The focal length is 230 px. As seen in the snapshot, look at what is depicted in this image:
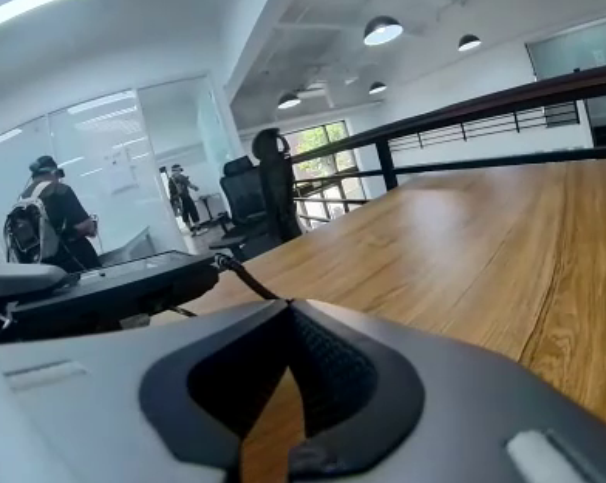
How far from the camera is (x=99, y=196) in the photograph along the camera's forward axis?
212.0cm

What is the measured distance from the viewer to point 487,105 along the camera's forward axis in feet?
1.891

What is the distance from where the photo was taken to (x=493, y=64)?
3351 mm

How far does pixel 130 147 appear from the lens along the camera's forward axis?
85.41 inches

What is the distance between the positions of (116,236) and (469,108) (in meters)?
3.211

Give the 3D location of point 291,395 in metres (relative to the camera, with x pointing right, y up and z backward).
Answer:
(-0.011, -0.162, -0.235)

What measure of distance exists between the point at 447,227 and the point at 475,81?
6.113m

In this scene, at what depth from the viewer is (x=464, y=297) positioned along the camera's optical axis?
0.268m

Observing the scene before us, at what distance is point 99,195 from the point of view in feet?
6.943

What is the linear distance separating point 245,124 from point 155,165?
3174mm

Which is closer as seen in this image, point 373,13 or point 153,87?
point 153,87

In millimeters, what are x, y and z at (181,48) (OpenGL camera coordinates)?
(-1525, 2306, -2060)

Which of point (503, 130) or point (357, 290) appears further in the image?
point (503, 130)

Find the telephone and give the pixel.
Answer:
(101, 289)

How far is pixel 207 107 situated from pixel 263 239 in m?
2.388

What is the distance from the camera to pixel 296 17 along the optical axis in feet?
9.496

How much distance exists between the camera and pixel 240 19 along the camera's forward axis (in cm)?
154.8

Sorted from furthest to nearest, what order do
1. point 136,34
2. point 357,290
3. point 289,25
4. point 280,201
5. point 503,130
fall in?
point 503,130
point 289,25
point 136,34
point 280,201
point 357,290
